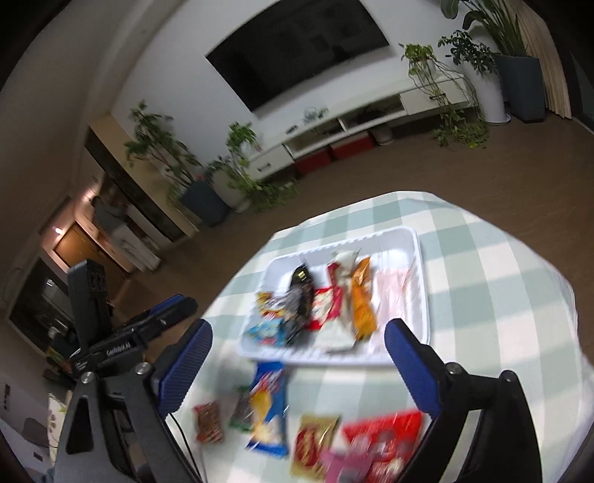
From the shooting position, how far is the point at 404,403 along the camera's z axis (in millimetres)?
181

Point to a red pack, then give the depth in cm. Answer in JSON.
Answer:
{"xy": [382, 442], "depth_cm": 13.6}

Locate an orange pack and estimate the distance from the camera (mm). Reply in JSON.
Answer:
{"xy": [362, 301], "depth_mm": 267}

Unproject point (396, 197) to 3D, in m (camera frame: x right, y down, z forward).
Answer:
(0.192, -0.116, 0.404)

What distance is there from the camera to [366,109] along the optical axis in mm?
1481

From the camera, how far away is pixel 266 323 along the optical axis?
31.4 cm

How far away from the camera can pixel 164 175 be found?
95.24 inches

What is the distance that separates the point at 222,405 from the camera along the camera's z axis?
0.943 ft

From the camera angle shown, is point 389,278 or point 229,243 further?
point 229,243

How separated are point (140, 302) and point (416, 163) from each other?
3.331 metres

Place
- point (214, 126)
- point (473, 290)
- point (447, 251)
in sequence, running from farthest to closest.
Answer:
point (214, 126), point (447, 251), point (473, 290)

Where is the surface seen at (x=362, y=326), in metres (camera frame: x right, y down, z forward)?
(0.075, 0.080, 0.247)

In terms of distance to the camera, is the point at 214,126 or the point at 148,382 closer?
the point at 148,382

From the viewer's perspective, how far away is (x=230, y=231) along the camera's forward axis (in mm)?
2109

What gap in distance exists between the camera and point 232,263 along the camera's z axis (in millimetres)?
1682

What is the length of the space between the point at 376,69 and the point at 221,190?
1.788 m

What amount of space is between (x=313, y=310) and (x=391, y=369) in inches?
5.51

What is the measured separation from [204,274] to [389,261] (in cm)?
180.0

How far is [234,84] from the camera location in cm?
148.4
